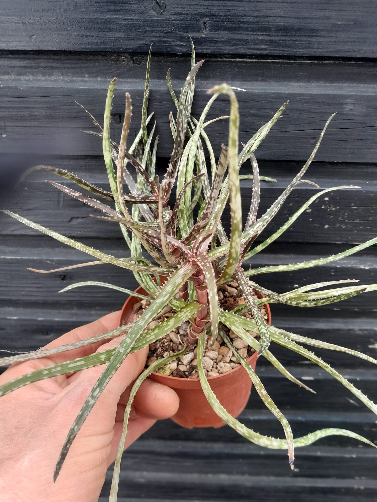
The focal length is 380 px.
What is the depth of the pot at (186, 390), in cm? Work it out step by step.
Opposite edges: (119, 323), (252, 385)
Real size ≈ 9.5 cm
Apparent size = √((252 − 119)² + (385 − 323)²) = 147 px
Depth = focal length × real size ÷ apparent size = 380 × 9.5 ÷ 147 = 24.6 cm
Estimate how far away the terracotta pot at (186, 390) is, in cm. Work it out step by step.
Opposite edges: (119, 324), (252, 385)
Real size ≈ 9.5 cm
Apparent size = √((252 − 119)² + (385 − 324)²) = 146 px
Depth = focal length × real size ÷ apparent size = 380 × 9.5 ÷ 146 = 24.7 cm
